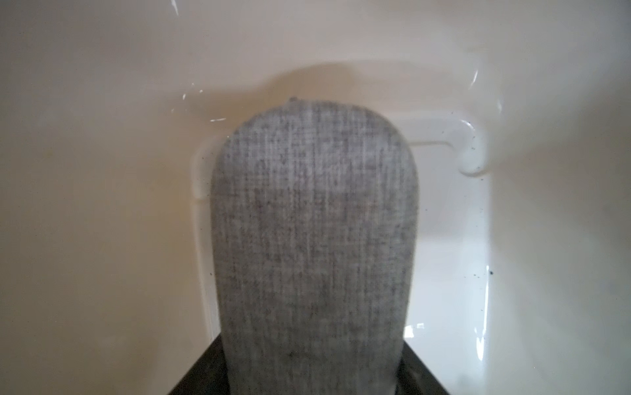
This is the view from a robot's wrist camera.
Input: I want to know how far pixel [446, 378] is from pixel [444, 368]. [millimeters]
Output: 7mm
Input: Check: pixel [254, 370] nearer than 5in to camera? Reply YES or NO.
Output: YES
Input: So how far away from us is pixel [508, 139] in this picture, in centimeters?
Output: 14cm
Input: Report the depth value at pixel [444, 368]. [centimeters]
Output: 16cm
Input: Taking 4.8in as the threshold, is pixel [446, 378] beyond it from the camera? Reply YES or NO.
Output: YES
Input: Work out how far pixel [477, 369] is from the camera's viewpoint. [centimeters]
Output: 16cm
